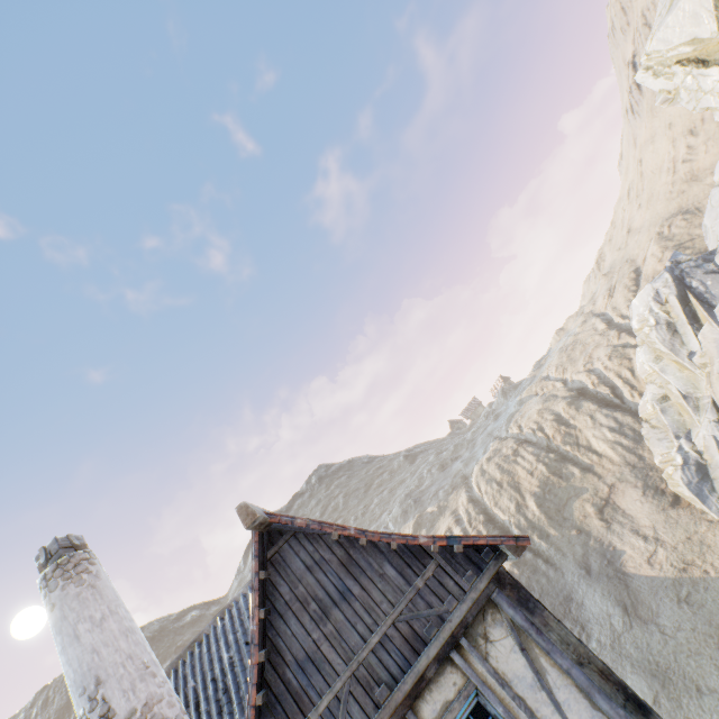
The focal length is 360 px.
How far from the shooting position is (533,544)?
30.7 m

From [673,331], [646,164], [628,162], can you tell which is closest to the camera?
[673,331]

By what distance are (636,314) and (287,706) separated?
34695mm

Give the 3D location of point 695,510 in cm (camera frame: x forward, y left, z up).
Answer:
(2175, -2036, -914)

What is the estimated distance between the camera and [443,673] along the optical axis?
184 inches

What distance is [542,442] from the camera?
133 feet

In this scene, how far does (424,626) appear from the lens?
4.80 m

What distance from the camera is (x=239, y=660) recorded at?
6.44 metres

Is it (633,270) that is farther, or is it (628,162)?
(628,162)

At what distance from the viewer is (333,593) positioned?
16.7 ft

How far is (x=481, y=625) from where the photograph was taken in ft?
16.0

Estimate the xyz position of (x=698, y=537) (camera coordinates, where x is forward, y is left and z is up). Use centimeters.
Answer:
(2064, -1945, -1022)

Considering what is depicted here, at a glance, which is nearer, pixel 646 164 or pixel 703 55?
pixel 703 55

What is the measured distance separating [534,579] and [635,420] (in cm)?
1525

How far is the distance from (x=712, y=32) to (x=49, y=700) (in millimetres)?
132803

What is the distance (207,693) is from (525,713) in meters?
5.31

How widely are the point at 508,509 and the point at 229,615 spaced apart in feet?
115

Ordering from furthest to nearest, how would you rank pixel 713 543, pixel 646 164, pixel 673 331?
1. pixel 646 164
2. pixel 673 331
3. pixel 713 543

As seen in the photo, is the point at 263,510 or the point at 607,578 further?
the point at 607,578

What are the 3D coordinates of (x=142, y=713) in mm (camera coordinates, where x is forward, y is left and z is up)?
(4430, 2679, -4367)

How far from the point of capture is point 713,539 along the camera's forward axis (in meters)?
19.8

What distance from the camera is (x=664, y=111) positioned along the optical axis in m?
48.5

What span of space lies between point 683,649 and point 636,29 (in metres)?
80.2
